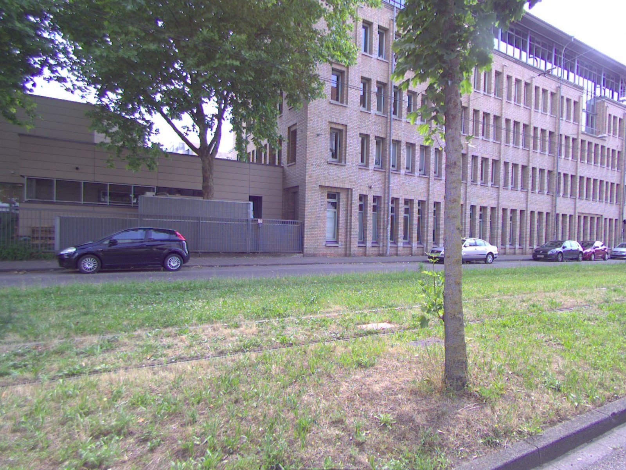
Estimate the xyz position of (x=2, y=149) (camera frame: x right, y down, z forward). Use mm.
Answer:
(-16317, -4308, 21333)

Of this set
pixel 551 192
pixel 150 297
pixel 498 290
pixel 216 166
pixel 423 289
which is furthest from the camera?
pixel 551 192

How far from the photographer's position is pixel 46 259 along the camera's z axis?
15049 mm

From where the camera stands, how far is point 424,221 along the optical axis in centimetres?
2573

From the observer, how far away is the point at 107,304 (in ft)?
20.1

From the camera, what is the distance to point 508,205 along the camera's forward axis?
30.1 meters

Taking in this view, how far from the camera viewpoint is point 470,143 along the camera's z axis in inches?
127

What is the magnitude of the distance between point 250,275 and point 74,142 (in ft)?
43.5

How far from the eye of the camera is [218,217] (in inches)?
759

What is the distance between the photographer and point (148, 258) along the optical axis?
13.5 metres

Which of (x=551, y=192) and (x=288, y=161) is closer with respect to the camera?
(x=288, y=161)

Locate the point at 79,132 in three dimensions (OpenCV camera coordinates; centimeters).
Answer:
(-1331, -560, 2290)

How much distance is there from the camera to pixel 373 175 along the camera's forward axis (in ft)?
77.6

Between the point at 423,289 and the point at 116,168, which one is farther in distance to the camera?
the point at 116,168

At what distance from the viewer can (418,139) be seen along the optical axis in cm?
332

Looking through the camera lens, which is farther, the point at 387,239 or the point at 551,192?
the point at 551,192

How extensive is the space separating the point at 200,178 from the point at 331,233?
7816mm

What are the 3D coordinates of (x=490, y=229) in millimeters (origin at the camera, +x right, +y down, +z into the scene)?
(13926, -384, 29441)

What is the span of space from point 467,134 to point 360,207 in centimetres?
2052

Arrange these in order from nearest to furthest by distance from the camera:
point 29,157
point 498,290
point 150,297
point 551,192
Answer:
point 150,297
point 498,290
point 29,157
point 551,192

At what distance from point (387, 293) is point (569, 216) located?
34.4m

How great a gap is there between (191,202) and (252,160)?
10516 mm

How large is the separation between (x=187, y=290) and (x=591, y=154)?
4201 cm
